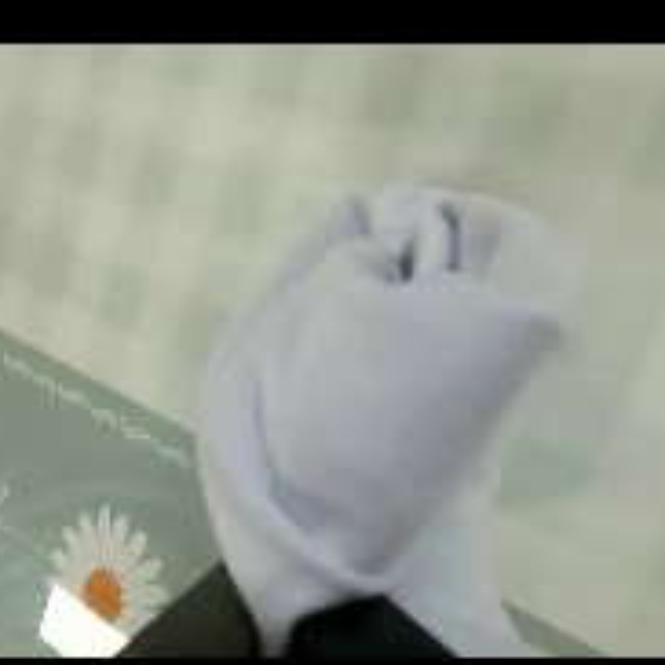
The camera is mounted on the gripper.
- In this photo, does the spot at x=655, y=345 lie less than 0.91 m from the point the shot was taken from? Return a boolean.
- true
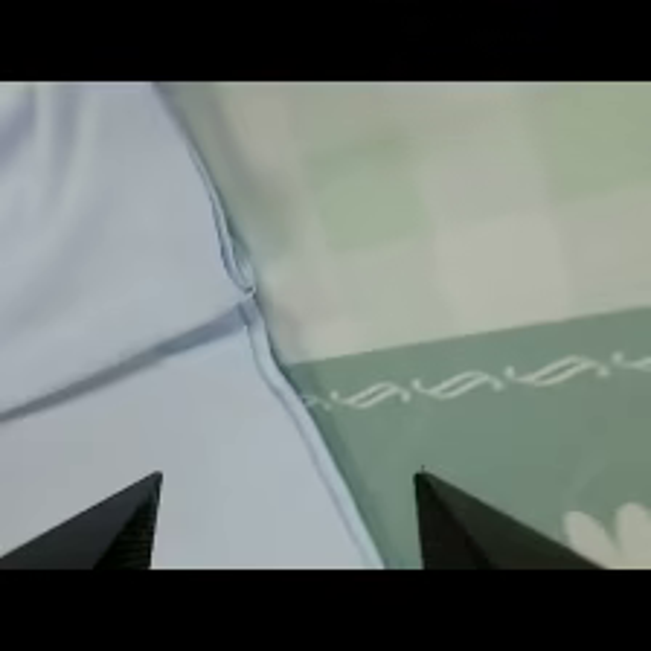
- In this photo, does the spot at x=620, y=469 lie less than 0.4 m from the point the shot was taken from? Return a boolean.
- true
